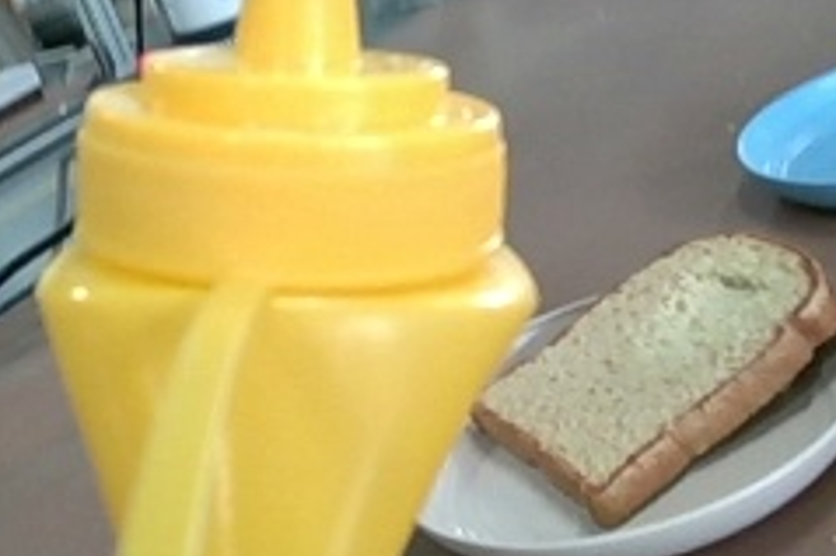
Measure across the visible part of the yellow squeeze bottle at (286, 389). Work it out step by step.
Physical span ≈ 4.1 cm
Edges: (39, 294), (447, 451)
Span in the image = √((447 − 39)² + (451 − 294)²) = 437 px
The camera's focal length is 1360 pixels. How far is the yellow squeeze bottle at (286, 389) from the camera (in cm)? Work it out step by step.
Distance from the camera = focal length × physical span ÷ span in the image = 1360 × 4.1 ÷ 437 = 12.8 cm
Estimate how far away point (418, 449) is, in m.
0.124
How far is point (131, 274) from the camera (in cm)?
12.3
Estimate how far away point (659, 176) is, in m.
0.830
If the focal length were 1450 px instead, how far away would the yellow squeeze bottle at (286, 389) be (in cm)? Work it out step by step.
Distance from the camera = focal length × physical span ÷ span in the image = 1450 × 4.1 ÷ 437 = 13.6 cm
